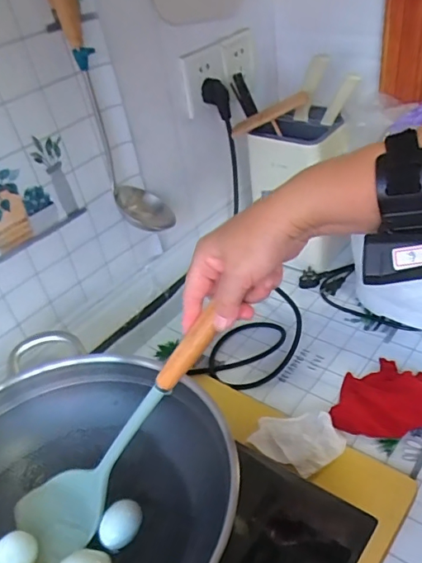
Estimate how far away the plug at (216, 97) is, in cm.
75.5
